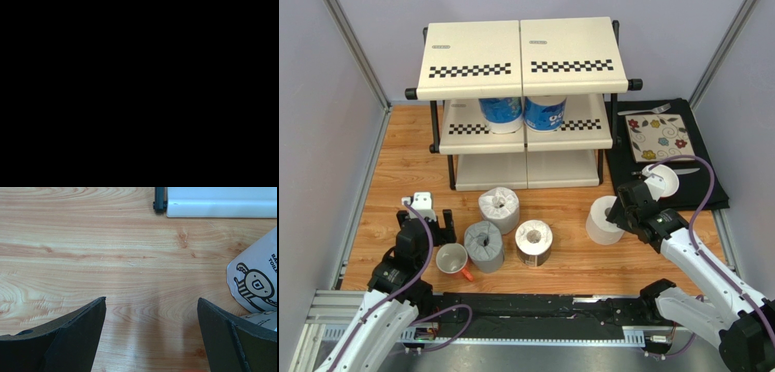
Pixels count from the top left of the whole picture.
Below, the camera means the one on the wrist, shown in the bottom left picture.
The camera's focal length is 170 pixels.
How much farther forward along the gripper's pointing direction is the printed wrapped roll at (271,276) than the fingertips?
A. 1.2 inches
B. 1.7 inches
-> A
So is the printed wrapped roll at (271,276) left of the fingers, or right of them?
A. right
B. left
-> A
